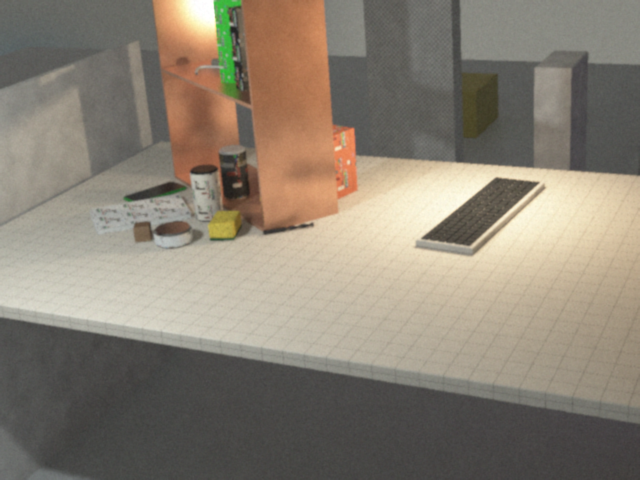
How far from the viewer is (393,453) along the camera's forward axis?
2770mm

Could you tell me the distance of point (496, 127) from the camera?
544.0 cm

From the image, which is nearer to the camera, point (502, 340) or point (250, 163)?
point (502, 340)

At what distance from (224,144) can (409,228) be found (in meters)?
0.705

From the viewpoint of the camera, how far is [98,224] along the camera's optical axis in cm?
246.7

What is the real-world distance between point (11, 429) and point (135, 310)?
0.863m

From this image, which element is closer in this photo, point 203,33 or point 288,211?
point 288,211

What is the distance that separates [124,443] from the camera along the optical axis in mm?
2909

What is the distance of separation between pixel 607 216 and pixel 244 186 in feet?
2.791

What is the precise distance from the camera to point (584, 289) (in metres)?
1.990

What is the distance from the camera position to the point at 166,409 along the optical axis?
3062 millimetres

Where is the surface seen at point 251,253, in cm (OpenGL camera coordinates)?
(-14.7, -2.9, -227.1)

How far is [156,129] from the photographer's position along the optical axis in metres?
5.875

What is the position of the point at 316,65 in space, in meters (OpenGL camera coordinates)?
(-0.008, 0.381, -2.314)

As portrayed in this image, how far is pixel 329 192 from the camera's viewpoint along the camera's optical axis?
95.65 inches

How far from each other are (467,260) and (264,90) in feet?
1.852

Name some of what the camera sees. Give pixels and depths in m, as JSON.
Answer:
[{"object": "phone", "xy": [156, 192], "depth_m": 2.667}]

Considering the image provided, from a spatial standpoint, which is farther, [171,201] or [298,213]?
[171,201]
